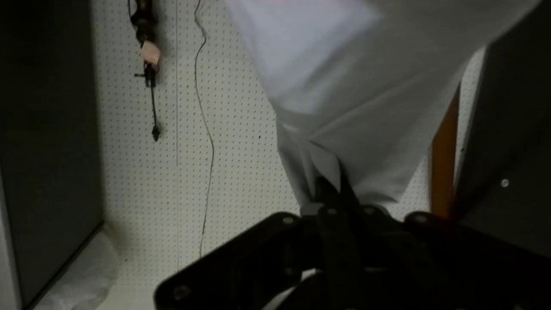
Query: How far away does the spot at 229,57 sit from the point where this was shot (millimeters)? Roughly is fine. Leave out the unit.
Result: 1196
Query: What is the depth value of the spot at 535,39 (millimeters)? Roughly is fine. Leave out the unit.
Result: 1021
Query: How do the spot at 270,194 and the spot at 112,262 compare, which is closer to the camera?
Result: spot at 112,262
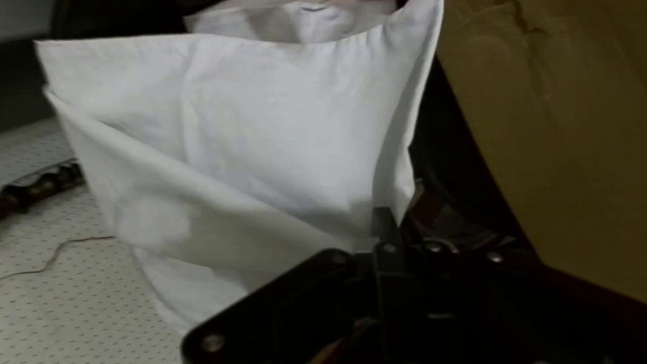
Query: How far away does the spot at 33,268 sit from the point where this was shot (millimeters)? Roughly is fine. Leave out the unit.
Result: 1038
Query: What is the depth value of the spot at 530,229 (millimeters)? Roughly is fine. Leave out the unit.
Result: 476
Query: How do the spot at 397,208 and the spot at 32,177 compare, which is closer to the camera?
Result: spot at 397,208
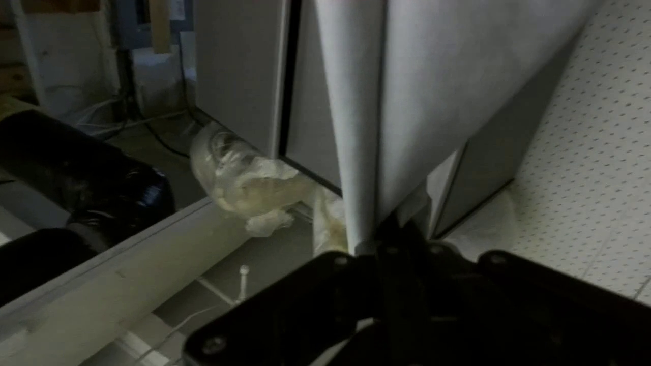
Query: How far away does the spot at 5,30 sit from the point where this was shot (millimeters)? Roughly is fine. Leave out the unit.
Result: 2337
Query: What is the depth value of the spot at 135,326 (millimeters)? Roughly is fine. Leave out the unit.
Result: 1298
Query: How do the spot at 104,17 and the spot at 105,306 compare, which is closer to the camera?
Result: spot at 105,306
